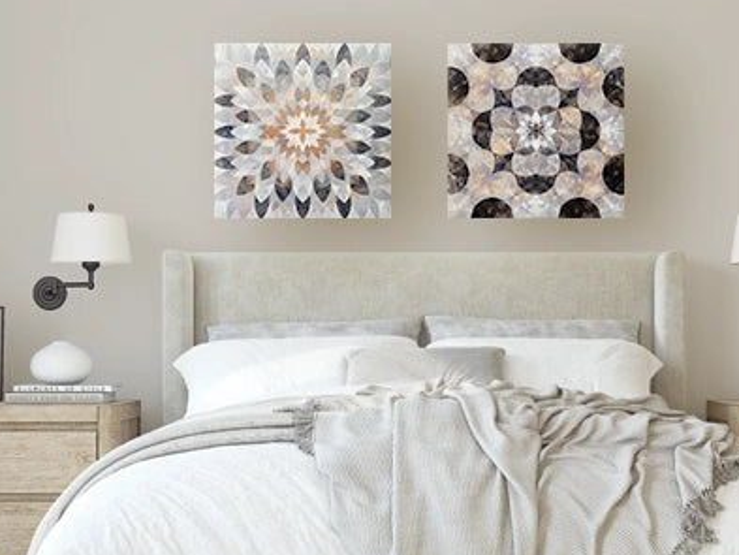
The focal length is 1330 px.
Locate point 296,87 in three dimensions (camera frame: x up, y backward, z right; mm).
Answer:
(694, -4882, -267)

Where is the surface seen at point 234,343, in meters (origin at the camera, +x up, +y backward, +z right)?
(-0.23, -4.60, -0.47)

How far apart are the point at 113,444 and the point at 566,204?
1816 millimetres

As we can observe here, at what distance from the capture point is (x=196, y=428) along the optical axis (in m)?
3.32

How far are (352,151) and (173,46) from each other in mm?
803

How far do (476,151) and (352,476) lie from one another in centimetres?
216

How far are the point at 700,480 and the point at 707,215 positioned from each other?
2136 millimetres

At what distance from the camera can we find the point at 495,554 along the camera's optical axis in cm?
285

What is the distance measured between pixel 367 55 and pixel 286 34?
36cm

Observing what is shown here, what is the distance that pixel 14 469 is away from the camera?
4.46 m

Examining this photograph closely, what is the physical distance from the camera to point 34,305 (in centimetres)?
502

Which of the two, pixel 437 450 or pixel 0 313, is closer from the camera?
pixel 437 450

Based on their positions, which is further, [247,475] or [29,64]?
[29,64]

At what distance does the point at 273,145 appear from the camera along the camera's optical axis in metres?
4.89

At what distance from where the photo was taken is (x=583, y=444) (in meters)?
3.18

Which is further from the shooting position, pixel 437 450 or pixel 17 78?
pixel 17 78

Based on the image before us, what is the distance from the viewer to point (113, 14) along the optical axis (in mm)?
5054

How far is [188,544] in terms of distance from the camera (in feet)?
9.57

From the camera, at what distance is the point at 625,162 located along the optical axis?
16.3 ft

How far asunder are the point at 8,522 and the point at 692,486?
245 centimetres

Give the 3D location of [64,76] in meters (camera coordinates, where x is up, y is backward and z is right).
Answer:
(0.75, -5.05, -1.14)
